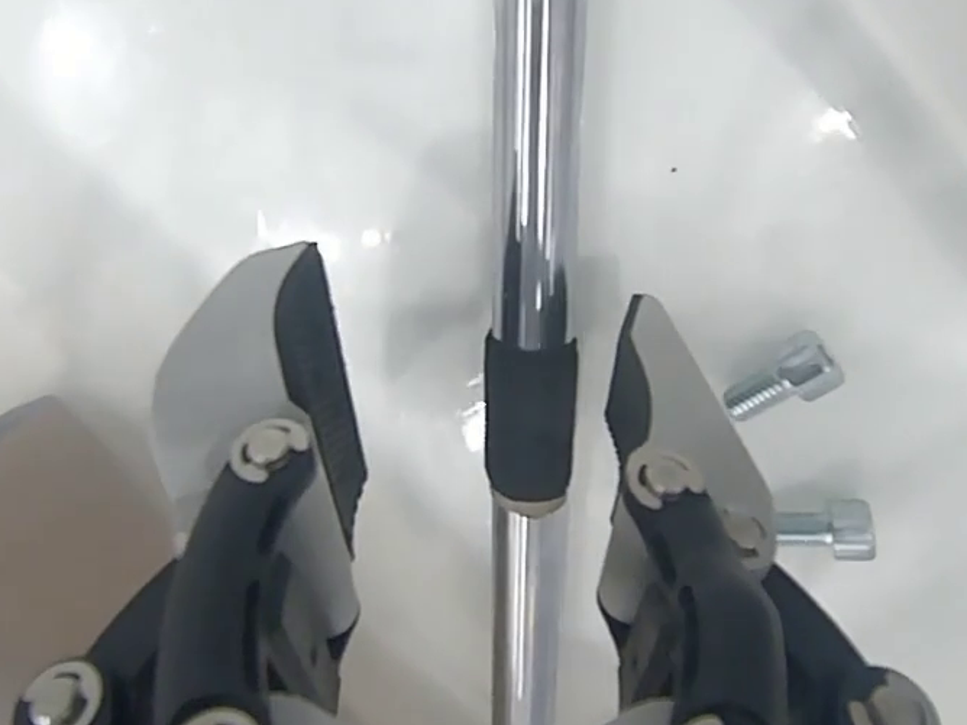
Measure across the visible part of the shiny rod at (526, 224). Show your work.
Actual size ≈ 1.6 cm
Endpoints: (492, 224), (576, 225)
Apparent size = √((576 − 492)² + (225 − 224)²) = 84 px
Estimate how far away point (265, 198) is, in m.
0.147
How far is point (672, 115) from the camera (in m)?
0.128
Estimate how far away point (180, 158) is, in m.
0.147
